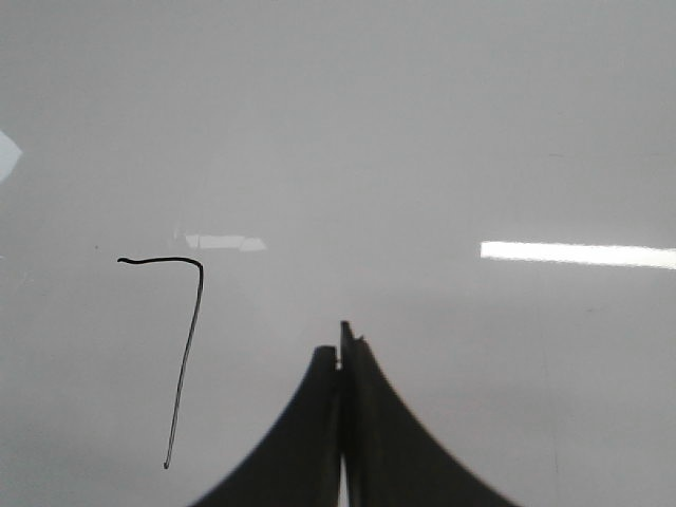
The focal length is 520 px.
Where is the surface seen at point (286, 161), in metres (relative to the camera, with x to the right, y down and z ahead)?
(-0.039, -0.065, 0.422)

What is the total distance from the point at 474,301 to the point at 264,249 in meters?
0.17

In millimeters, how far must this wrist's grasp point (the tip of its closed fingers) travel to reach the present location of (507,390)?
258

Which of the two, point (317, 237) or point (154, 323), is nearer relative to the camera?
point (317, 237)

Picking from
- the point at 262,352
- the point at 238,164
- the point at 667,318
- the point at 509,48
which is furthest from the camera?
the point at 238,164

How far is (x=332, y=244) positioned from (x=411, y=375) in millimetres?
112

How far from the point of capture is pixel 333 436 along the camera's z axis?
3.07 inches

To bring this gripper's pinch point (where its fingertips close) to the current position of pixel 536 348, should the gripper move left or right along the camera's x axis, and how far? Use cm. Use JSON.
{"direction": "right", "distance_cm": 12.8}

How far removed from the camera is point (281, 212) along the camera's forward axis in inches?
16.43

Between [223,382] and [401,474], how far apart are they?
0.37 meters

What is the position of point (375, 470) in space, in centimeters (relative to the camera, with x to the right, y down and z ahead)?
(0.5, 3.0, 6.8)

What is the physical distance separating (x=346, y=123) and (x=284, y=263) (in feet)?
0.40

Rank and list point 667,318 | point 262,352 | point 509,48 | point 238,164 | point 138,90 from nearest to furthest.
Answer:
point 667,318, point 509,48, point 262,352, point 238,164, point 138,90

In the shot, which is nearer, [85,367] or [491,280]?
[491,280]

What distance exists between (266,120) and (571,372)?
0.965 ft

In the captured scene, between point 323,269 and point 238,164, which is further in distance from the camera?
point 238,164

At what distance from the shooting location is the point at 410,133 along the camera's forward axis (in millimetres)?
390

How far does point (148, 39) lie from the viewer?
48.4cm

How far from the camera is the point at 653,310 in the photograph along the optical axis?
320 mm

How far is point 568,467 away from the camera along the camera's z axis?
323mm

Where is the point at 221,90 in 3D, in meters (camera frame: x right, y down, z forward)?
(-0.098, -0.131, 0.452)

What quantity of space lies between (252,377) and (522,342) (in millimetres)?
200

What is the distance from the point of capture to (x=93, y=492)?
44.3 centimetres

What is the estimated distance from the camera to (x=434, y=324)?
1.191 ft

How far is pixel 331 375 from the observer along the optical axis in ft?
0.32

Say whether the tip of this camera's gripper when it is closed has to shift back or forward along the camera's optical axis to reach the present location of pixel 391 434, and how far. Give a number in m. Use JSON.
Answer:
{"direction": "back", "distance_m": 0.039}

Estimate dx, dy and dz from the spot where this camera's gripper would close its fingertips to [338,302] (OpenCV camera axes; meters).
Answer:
(0.000, 0.014, 0.273)
